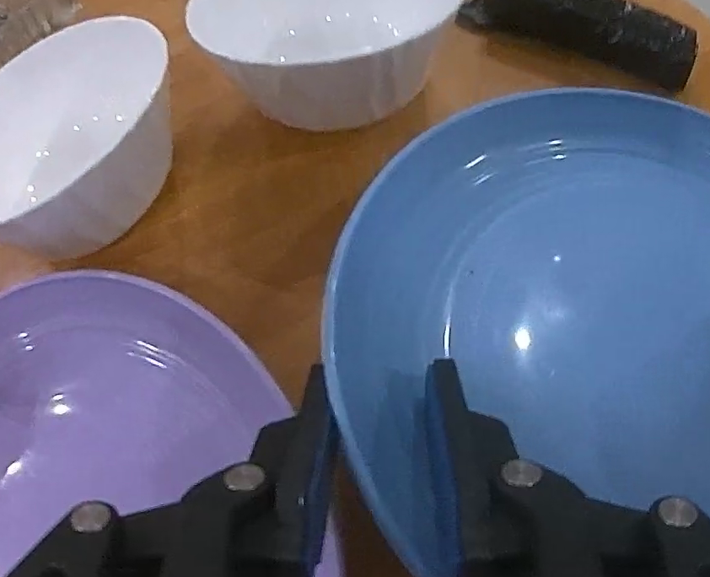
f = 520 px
1. What's the additional depth of the spot at pixel <324, 20> compared with the spot at pixel <506, 521>?
The spot at pixel <324, 20> sits deeper in the scene than the spot at pixel <506, 521>, by 165 millimetres.
2. Estimate the distance from the camera to the spot at pixel <13, 478>.
As far as I can tell, the spot at pixel <13, 478> is 156 millimetres from the camera.
3. Tell me the distance from the viewpoint to the spot at pixel <624, 5>.
Looking through the camera, the spot at pixel <624, 5> is about 205 millimetres away.
4. is the camera less than 300 millimetres away from the spot at pixel <661, 285>
Answer yes or no.
Yes
5. how far away is the spot at pixel <146, 504> from the camera in this shot
The distance between the lens and the spot at pixel <146, 504> is 152 millimetres.
6. Where along the depth axis is the spot at pixel <82, 410>, counting from the camera?
Seen from the camera, the spot at pixel <82, 410> lies at a depth of 169 millimetres.
